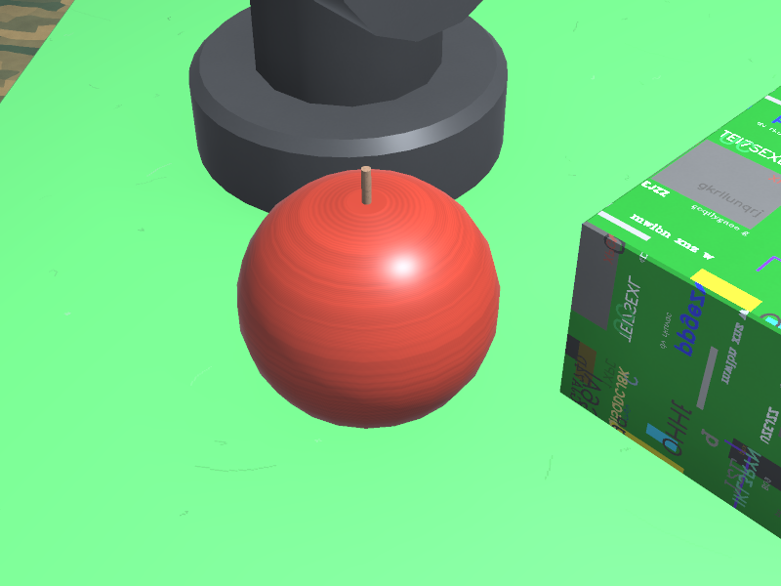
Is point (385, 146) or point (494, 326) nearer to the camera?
point (494, 326)

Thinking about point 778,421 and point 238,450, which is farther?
point 238,450

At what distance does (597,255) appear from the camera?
0.980 feet

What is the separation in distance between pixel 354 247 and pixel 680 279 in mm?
79

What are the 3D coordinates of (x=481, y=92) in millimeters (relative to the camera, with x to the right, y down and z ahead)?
(30, -67, 394)

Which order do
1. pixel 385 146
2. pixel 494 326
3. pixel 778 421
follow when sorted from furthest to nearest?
pixel 385 146 > pixel 494 326 > pixel 778 421

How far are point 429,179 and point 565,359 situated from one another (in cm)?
8.9

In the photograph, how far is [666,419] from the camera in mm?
310

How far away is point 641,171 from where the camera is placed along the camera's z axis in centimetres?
41.9

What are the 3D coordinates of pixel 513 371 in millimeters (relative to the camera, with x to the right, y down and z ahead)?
(36, 23, 345)

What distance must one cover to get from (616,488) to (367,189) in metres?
0.10

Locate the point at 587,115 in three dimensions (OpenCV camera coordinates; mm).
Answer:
(74, -67, 446)

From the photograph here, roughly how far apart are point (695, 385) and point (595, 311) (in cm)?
3.2

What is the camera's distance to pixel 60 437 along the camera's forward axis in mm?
327

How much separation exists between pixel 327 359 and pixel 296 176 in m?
0.11

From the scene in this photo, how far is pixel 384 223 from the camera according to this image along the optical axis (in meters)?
0.29

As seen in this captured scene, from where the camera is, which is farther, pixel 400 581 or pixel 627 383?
pixel 627 383

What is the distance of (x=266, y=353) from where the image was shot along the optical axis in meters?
0.30

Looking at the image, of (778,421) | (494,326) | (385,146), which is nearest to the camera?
(778,421)

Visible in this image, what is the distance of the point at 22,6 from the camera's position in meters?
1.98

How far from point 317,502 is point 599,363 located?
0.08 m

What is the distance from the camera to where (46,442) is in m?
0.33

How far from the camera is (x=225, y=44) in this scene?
0.42 m
